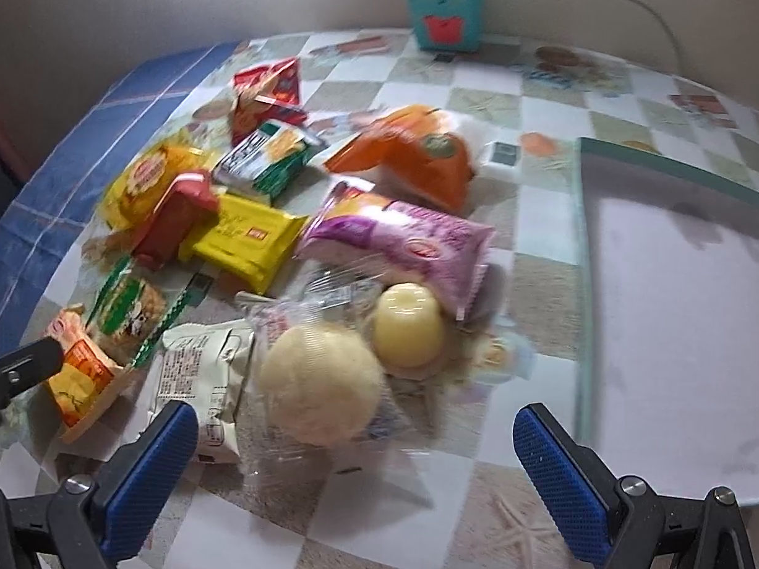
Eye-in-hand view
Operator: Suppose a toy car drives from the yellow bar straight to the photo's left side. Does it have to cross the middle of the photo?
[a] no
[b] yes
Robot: [a] no
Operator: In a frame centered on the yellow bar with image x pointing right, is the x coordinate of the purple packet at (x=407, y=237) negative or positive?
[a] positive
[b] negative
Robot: [a] positive
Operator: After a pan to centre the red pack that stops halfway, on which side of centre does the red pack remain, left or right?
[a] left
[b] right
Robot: [a] left
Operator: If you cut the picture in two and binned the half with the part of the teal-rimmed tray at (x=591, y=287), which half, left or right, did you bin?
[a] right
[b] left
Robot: [a] right
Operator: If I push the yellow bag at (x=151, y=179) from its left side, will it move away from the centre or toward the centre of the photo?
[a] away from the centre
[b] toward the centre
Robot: [b] toward the centre
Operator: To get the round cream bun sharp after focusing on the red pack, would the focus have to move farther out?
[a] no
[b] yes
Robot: [a] no
